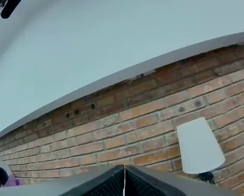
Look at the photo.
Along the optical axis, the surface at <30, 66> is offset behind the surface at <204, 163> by 51 centimeters.
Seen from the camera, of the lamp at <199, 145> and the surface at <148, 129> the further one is the surface at <148, 129>.
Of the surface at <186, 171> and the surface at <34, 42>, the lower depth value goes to the surface at <186, 171>.
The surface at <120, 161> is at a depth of 53 centimeters.
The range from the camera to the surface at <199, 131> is 35 centimeters.
